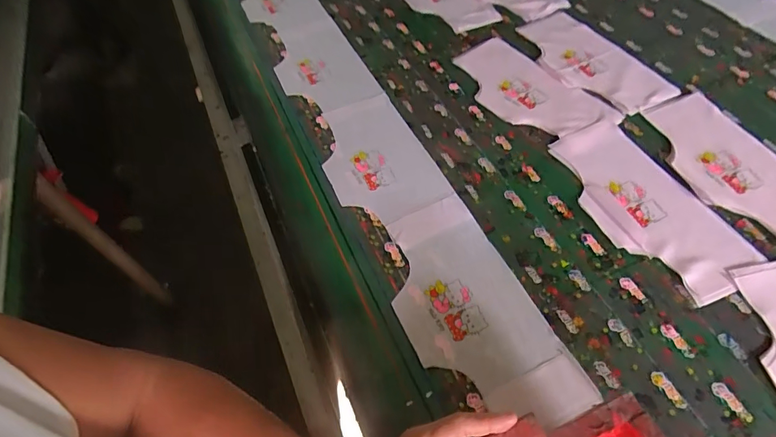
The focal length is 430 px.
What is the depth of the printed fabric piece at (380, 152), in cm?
73.0
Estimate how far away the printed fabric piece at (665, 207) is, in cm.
63.3
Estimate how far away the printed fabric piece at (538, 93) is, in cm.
78.9
